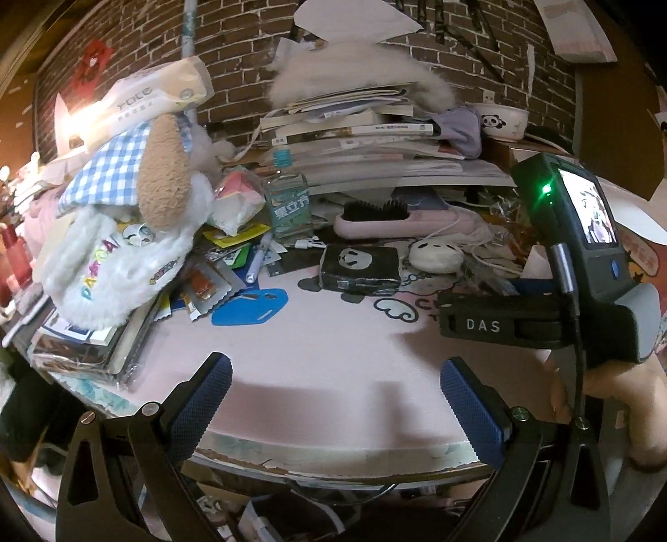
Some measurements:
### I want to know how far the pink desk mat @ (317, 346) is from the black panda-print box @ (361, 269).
3.3 inches

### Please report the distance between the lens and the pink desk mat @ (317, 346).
7.4 inches

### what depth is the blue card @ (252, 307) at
8.7 inches

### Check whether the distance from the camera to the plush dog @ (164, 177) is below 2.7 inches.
no

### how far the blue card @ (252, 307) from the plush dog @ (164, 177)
5.3 inches

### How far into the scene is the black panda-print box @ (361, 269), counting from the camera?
9.3 inches

